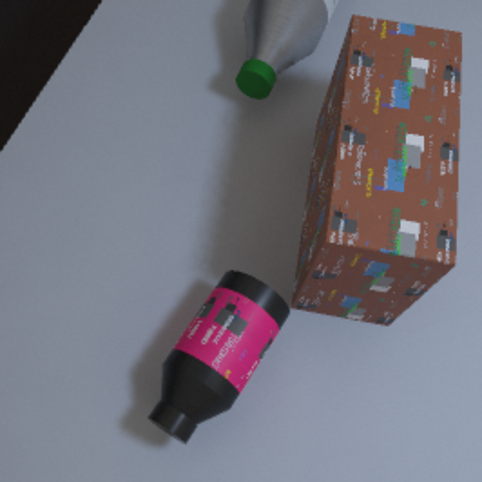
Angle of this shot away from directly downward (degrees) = 26
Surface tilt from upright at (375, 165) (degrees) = 90
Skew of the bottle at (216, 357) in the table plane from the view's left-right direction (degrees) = 58
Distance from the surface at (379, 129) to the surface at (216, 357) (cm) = 17
